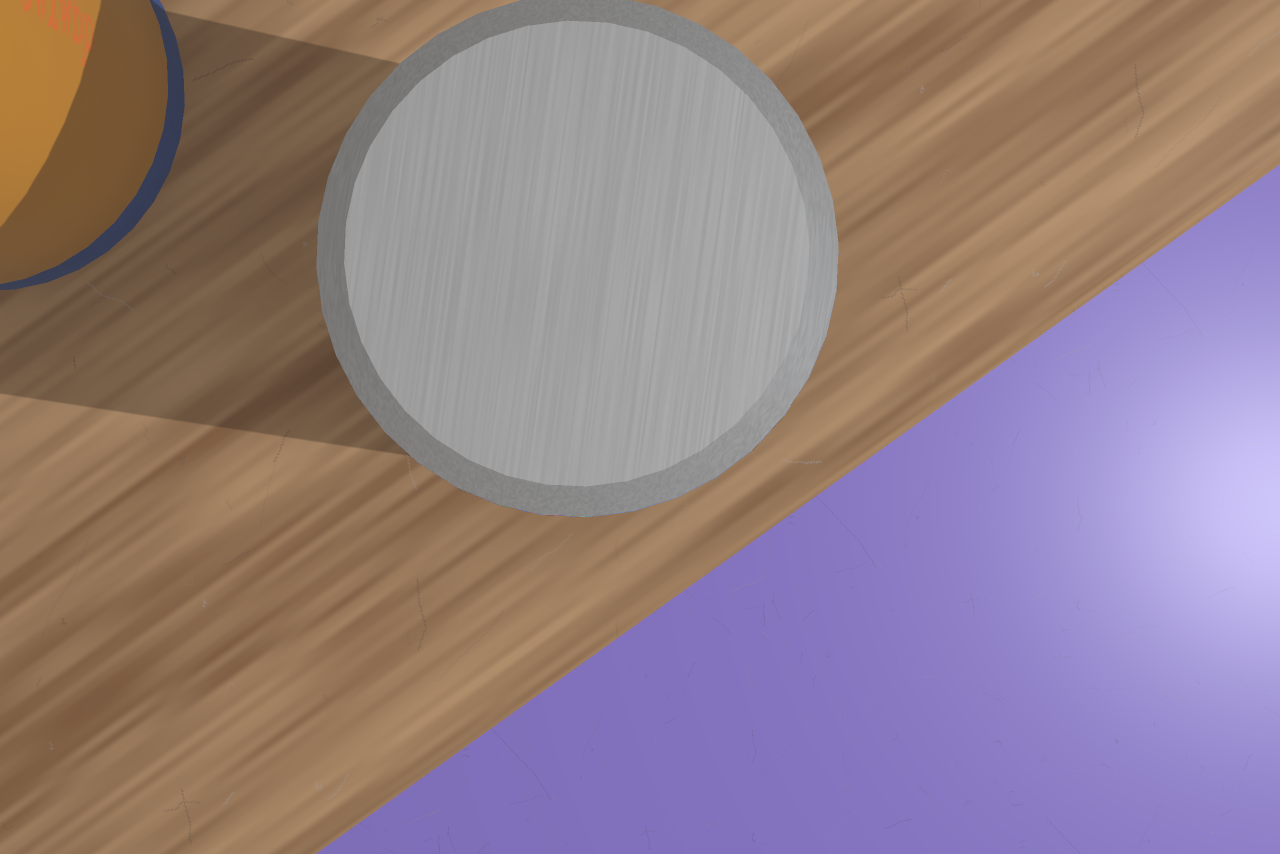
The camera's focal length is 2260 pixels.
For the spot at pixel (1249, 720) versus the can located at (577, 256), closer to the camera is the can located at (577, 256).
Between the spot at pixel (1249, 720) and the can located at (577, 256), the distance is 43.6 inches.
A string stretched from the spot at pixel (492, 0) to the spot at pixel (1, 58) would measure 5.1 inches.
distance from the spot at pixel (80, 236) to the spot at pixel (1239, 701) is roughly 41.3 inches
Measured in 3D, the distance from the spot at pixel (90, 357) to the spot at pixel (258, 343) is 1.2 inches.
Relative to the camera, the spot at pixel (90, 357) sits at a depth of 15.9 inches.
